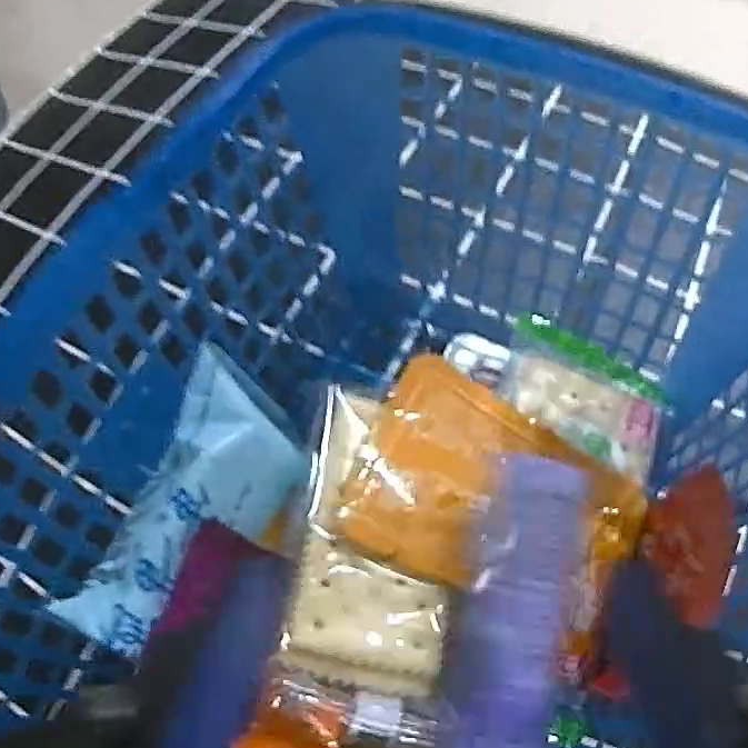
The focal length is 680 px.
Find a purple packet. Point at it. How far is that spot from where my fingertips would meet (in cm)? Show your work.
Where the fingertips would meet: pixel (444, 577), depth: about 12.9 cm
Purple packet: pixel (525, 570), depth: about 16.5 cm
Forward = object depth - fingertip depth = 16.5 - 12.9 = 3.6 cm
Right of the fingertips: about 2.1 cm
Down from the fingertips: about 0.9 cm
Distance = sqrt(forward^2 + right^2 + down^2) = sqrt(3.6^2 + 2.1^2 + 0.9^2) = 4.3 cm
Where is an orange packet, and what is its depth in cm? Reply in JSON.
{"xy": [425, 470], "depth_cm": 18.1}
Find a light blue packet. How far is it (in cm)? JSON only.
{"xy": [202, 504], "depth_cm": 17.0}
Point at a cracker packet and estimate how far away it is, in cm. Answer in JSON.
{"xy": [363, 615], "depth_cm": 16.6}
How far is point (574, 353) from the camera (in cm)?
24.3
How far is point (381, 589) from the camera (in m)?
0.169
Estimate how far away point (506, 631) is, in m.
0.158
